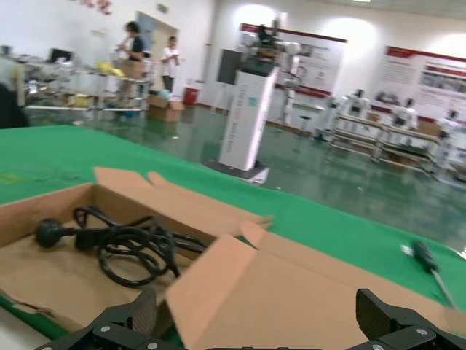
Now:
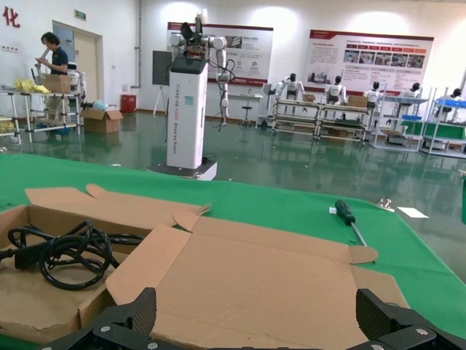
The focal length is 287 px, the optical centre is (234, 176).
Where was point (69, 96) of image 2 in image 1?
[139, 82]
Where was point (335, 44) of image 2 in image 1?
[412, 64]
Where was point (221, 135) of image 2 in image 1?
[275, 141]
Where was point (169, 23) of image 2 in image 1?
[242, 24]
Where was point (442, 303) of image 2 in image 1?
out of view
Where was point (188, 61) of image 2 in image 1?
[258, 63]
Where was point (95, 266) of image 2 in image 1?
[152, 265]
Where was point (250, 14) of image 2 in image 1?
[325, 23]
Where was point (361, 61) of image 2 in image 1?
[440, 86]
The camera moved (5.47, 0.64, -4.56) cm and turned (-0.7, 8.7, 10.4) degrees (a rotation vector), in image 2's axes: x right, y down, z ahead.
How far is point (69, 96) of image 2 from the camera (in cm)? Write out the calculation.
Same point in image 1: (139, 82)
Lens distortion: small
Corrected for the turn = (139, 82) rotated by (0.7, -8.7, -10.4) degrees = (70, 96)
Disparity in x = 70 − 69 = 1 px, too small to triangulate
Estimated depth ≈ 466.8 cm
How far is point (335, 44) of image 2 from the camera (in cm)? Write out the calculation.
Same point in image 1: (412, 64)
Lens distortion: small
Corrected for the turn = (412, 64) rotated by (0.7, -8.7, -10.4) degrees = (336, 44)
Disparity in x = 336 − 335 = 1 px, too small to triangulate
Estimated depth ≈ 596.5 cm
